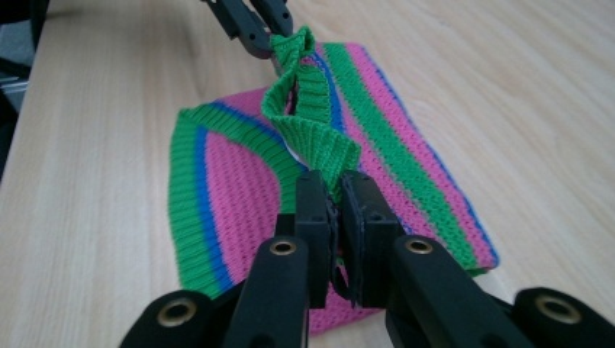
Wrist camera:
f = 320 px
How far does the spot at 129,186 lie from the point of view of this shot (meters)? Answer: 0.194 meters
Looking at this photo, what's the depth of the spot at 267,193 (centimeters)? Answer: 18.5 centimeters
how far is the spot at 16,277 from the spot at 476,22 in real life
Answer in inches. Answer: 15.7 inches
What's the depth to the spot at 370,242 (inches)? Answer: 3.0 inches
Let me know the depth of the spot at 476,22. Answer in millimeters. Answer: 302 millimeters
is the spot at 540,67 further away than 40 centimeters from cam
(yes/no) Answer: no
